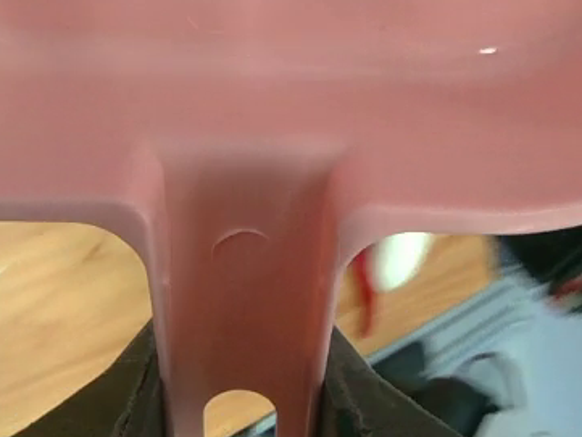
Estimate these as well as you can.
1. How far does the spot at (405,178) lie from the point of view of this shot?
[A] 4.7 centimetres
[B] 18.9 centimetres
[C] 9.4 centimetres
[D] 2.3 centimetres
C
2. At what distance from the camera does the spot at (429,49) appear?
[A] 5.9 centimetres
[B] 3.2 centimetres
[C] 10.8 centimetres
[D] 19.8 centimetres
C
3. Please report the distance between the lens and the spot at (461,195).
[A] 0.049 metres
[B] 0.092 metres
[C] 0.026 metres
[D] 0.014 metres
B
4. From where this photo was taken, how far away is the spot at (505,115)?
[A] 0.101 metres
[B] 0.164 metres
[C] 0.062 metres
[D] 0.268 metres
A
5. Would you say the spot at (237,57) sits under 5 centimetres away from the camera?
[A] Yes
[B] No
B
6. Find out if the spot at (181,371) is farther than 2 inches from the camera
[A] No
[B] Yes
B
